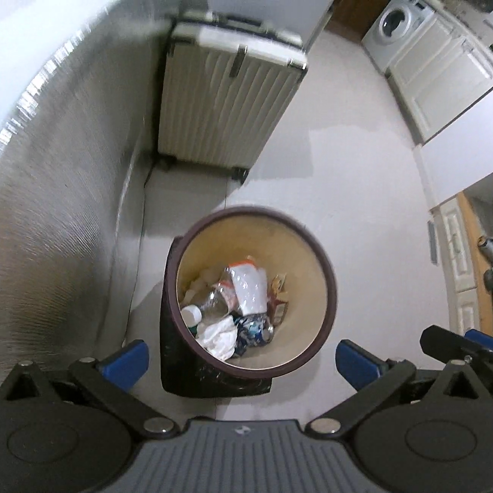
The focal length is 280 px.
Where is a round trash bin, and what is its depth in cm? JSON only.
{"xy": [228, 235], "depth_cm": 45.6}
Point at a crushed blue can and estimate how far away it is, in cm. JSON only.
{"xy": [256, 331], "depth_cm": 51.6}
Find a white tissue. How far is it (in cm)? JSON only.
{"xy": [218, 338], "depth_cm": 48.5}
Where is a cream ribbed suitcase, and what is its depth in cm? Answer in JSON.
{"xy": [233, 74], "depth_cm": 55.9}
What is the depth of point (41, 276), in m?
0.193
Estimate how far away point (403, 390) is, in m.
0.078
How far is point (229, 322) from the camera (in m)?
0.501
